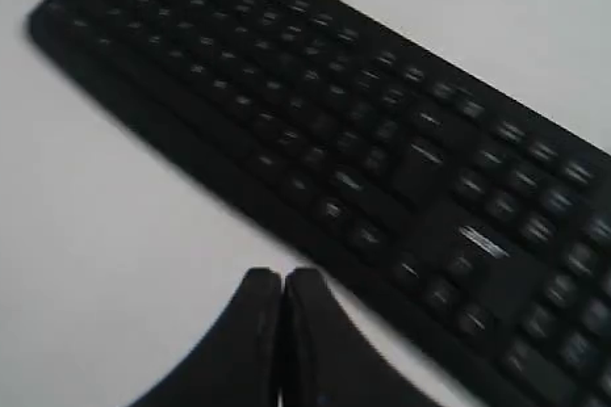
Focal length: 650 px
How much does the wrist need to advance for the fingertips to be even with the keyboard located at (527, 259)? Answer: ~18.3 cm.
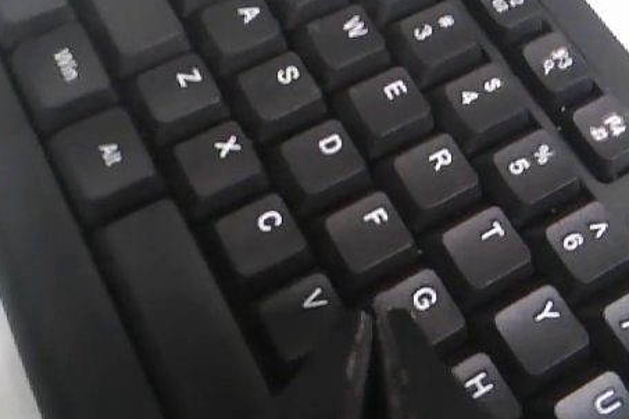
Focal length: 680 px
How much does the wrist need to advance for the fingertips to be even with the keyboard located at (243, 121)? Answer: ~4.5 cm.
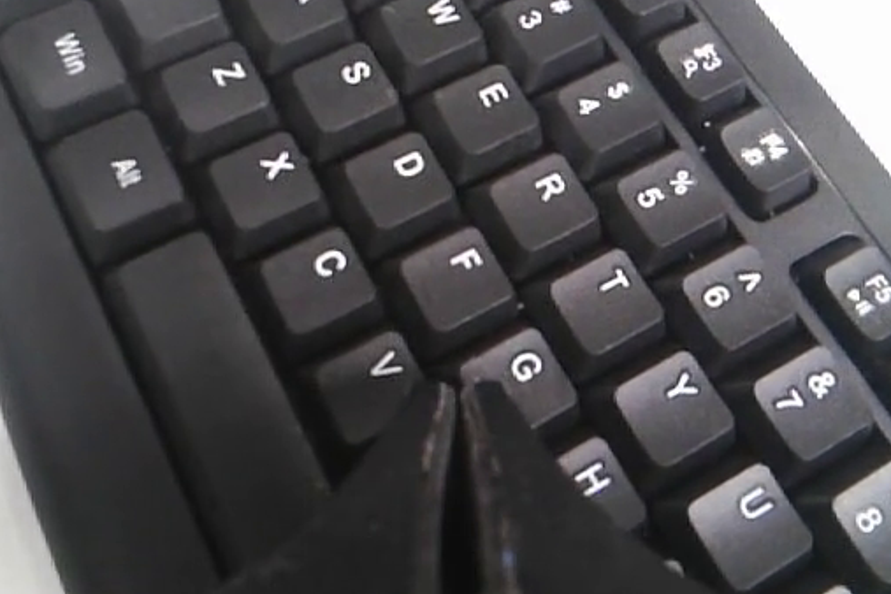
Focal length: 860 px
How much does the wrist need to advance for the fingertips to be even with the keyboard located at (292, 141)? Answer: ~4.0 cm.
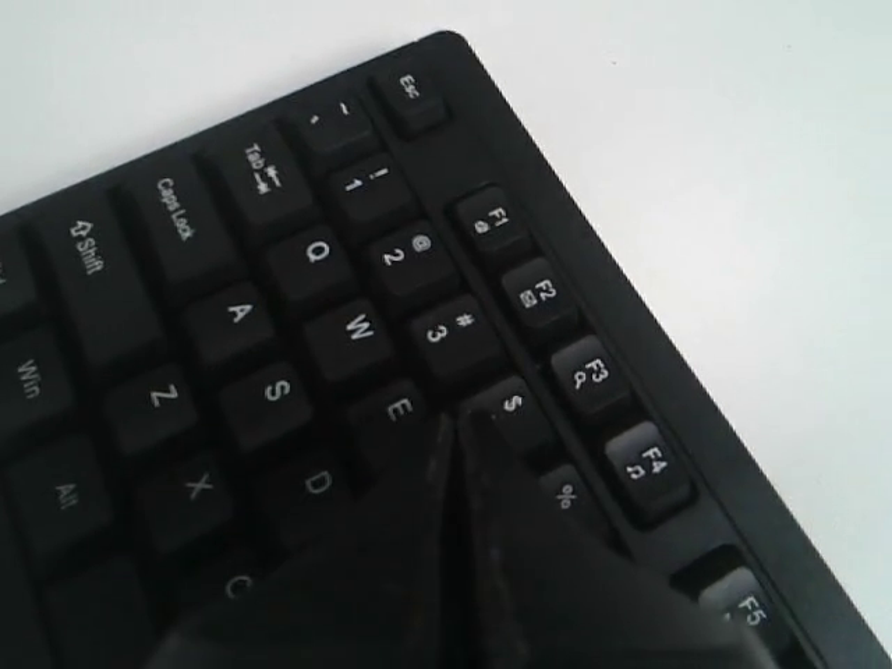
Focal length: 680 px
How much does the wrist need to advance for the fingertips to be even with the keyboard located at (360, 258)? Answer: ~3.9 cm.
